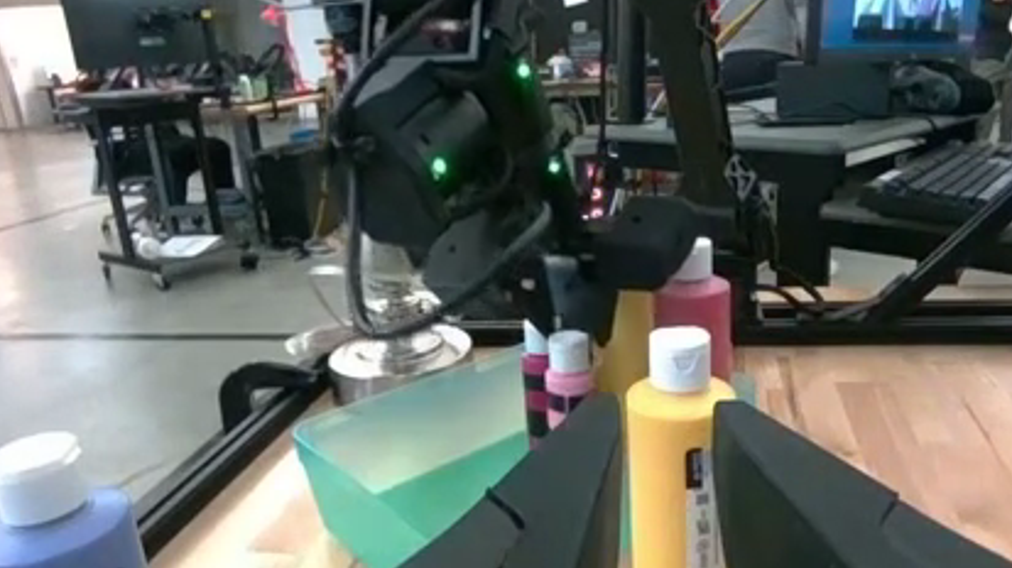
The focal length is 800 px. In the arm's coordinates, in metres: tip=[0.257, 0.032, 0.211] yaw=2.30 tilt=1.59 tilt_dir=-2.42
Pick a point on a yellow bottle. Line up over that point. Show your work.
Yellow bottle: pixel (677, 500)
Going straight down, the gripper lands: below the picture
Offset right in the picture ≈ 0.018 m
Offset up in the picture ≈ 0.206 m
Picture right, in the arm's axes = (cos(yaw), sin(yaw)) = (cos(2.30), sin(2.30)) = (-0.666, 0.746)
Picture up, in the arm's axes = (-sin(yaw), cos(yaw)) = (-0.746, -0.666)
Move = offset right × picture right + offset up × picture up = 0.018 × (-0.666, 0.746) + 0.206 × (-0.746, -0.666) = (-0.166, -0.124) m
Target = tip + move = (0.257, 0.032) + (-0.166, -0.124) = (0.091, -0.092) m
Distance to move = √((-0.166)² + (-0.124)²) = 0.207 m
Lined up before moving (within 0.02 m)? 0.207 ≥ 0.02, so no
